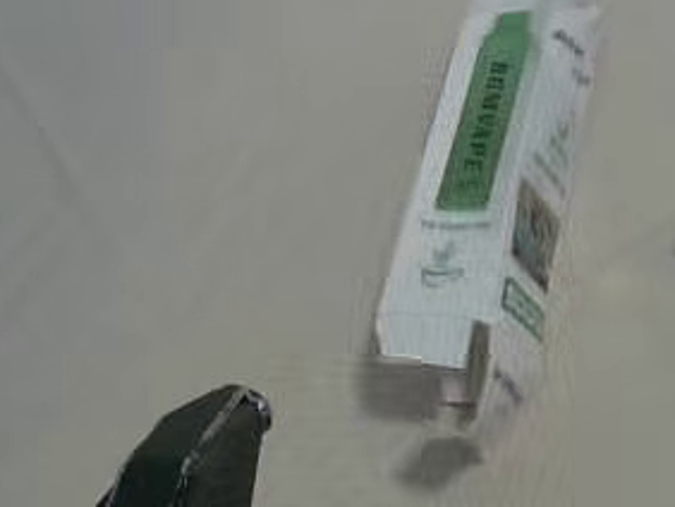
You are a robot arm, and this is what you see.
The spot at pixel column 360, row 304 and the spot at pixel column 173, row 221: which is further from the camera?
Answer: Looks like the spot at pixel column 173, row 221.
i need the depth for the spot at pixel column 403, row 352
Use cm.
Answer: Around 25 centimeters.
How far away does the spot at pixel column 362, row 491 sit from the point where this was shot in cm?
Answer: The camera is 26 centimeters from the spot at pixel column 362, row 491.
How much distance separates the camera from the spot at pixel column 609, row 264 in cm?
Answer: I'd estimate 27 centimeters.
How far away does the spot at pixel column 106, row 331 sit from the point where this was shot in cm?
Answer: 33 centimeters from the camera.
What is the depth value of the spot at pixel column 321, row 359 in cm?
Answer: The camera is 29 centimeters from the spot at pixel column 321, row 359.
